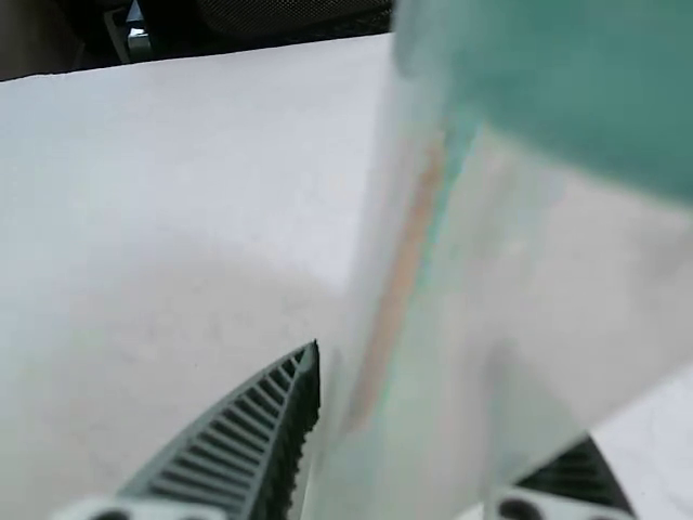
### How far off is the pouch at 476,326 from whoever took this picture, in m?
0.203

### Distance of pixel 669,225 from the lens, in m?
0.231

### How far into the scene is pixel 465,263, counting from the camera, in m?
0.219

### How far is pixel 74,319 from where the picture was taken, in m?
0.215

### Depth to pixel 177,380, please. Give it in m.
0.200

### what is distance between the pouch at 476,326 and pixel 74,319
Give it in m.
0.172

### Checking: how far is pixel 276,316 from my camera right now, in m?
0.216

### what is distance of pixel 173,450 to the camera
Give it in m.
0.086

